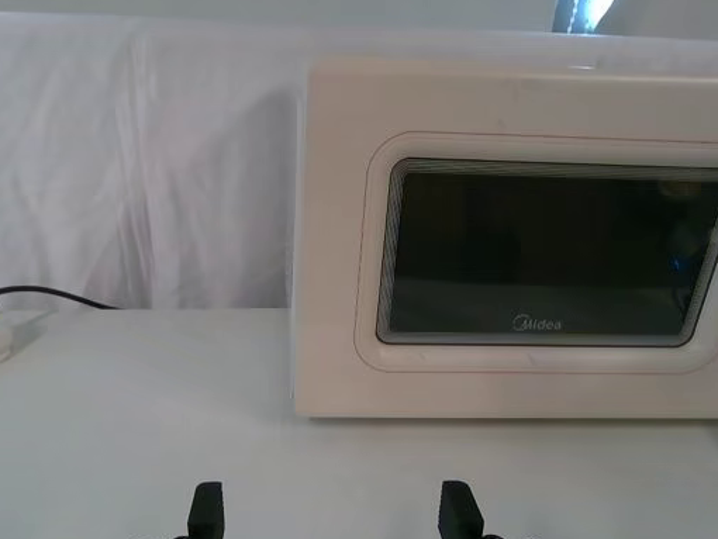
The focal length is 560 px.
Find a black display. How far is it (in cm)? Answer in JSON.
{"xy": [507, 252], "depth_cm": 36.4}
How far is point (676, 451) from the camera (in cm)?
38.9
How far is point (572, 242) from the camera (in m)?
0.364
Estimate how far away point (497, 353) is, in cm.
38.5
